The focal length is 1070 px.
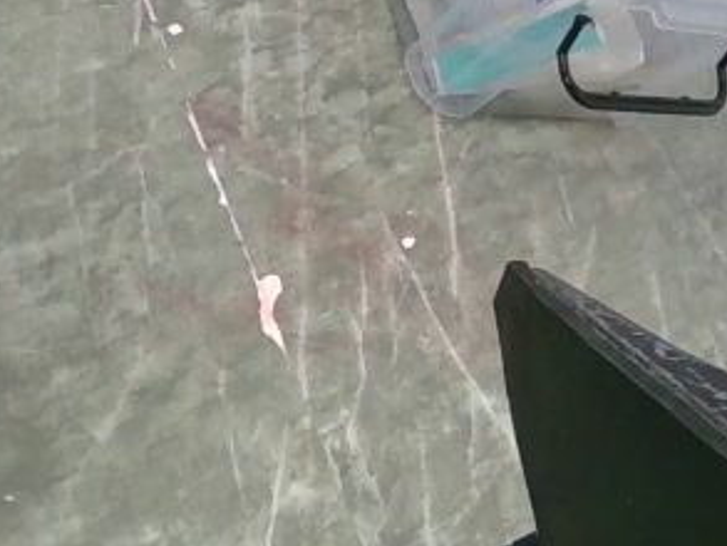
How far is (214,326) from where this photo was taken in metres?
0.425

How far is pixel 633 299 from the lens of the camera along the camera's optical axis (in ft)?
1.839

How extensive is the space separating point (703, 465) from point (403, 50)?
1.540 ft

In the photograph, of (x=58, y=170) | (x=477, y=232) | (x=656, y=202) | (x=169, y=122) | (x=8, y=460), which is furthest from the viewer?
(x=656, y=202)

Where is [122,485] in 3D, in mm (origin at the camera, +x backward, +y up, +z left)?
(-381, -75, 86)

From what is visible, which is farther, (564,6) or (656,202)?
(656,202)

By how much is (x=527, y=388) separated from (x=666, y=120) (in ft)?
1.733

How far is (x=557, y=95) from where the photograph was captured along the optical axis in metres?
0.578

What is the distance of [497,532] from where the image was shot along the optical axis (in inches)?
18.20

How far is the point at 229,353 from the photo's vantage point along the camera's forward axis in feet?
1.389

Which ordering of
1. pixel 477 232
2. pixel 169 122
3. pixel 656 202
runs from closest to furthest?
1. pixel 169 122
2. pixel 477 232
3. pixel 656 202

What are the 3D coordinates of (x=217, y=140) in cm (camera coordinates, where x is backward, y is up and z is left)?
(-45.8, 5.8, 6.4)

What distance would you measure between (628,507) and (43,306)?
12.37 inches

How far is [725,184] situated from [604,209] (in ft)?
0.352

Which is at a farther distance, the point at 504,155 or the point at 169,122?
the point at 504,155

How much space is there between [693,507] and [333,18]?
45.6 centimetres

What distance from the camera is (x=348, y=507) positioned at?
428 mm

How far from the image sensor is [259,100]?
48.0cm

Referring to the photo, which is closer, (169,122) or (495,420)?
(169,122)

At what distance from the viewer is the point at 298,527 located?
413 mm

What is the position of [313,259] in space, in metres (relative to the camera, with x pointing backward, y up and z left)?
(-0.463, 0.006, 0.022)

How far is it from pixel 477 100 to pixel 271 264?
0.517 ft

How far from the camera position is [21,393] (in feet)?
1.220
